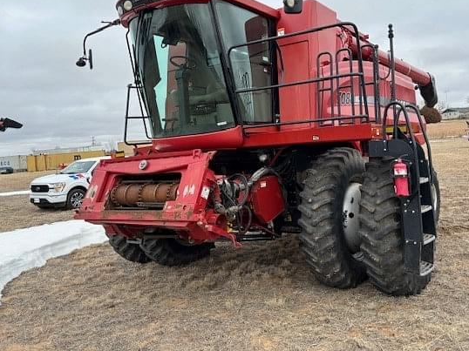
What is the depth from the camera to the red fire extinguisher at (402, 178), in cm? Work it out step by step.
Edges: (400, 159), (402, 197)
True size across the view ~ 33.9 cm
Size in the image = sqrt((402 - 400)**2 + (197 - 159)**2) = 38 px
Focal length ~ 490 px
Distance = focal length * true size / size in the image = 490 * 33.9 / 38 = 437.1 cm
